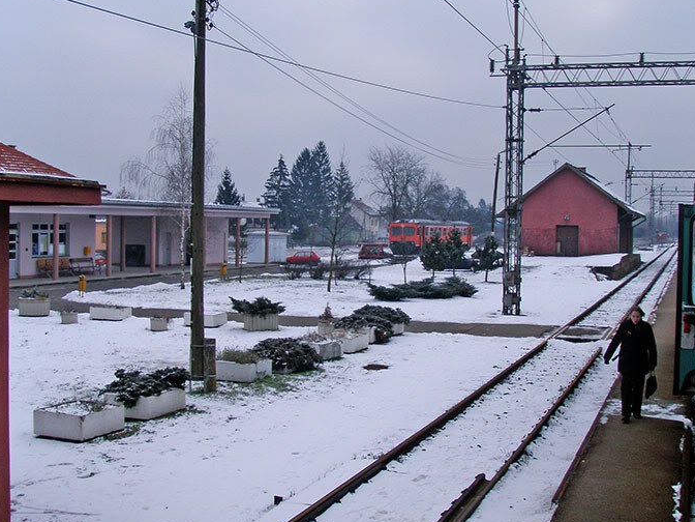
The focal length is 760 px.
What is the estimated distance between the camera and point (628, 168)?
210 feet

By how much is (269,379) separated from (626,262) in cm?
4169

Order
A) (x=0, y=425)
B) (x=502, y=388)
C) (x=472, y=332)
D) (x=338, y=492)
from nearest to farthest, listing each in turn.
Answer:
(x=0, y=425), (x=338, y=492), (x=502, y=388), (x=472, y=332)

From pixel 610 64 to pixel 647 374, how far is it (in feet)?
59.5

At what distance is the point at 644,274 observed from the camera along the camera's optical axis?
48.8 metres

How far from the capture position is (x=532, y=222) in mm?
63046

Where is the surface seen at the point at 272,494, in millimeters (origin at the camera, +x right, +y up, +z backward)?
(-757, -2358, -7724)

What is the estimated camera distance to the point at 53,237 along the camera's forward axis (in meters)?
36.9

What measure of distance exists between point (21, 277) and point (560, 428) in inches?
1260

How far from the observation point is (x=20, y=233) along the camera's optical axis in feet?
119

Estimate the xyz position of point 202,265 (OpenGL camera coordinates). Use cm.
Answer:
(-255, -8, -1337)

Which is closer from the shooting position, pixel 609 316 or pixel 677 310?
pixel 677 310

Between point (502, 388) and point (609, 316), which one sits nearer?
point (502, 388)

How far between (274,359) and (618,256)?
4720 centimetres

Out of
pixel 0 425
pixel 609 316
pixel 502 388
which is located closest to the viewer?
pixel 0 425

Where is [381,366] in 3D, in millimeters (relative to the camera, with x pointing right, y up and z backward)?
(681, -2122, -15369)

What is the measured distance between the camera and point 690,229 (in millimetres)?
10029

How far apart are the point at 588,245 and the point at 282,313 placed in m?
42.0

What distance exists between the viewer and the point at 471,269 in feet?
160

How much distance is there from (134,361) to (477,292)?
840 inches

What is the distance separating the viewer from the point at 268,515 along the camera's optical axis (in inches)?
277

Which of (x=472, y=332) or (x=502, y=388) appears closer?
(x=502, y=388)

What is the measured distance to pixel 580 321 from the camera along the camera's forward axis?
76.3 feet
